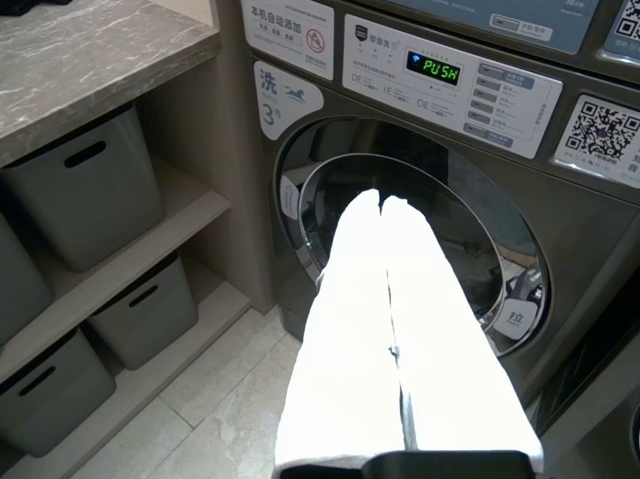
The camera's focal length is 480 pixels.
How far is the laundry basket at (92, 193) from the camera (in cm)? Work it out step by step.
Real size: about 23.0 cm
Opposite edges: (35, 223), (150, 164)
Size in pixels = sqrt((150 - 35)^2 + (223 - 164)^2) = 129 px
Distance from the camera = focal length * real size / size in pixels = 480 * 23.0 / 129 = 85.6 cm
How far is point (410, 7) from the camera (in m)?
0.54
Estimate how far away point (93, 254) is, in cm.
96.3
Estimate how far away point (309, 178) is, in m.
0.89
